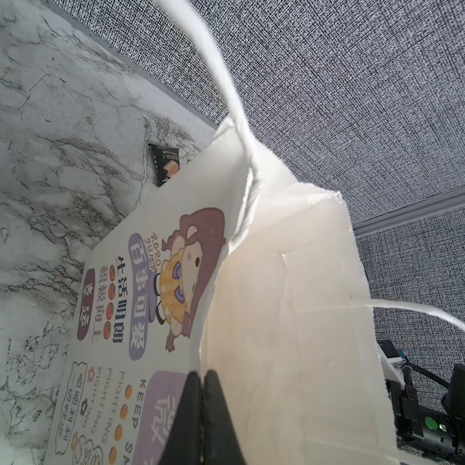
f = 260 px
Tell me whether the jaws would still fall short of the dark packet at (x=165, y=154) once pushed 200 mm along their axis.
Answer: Yes
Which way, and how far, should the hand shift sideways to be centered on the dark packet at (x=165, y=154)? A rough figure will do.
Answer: 2 in left
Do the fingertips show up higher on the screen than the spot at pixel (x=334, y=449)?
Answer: Yes
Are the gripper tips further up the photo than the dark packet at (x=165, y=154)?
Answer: No
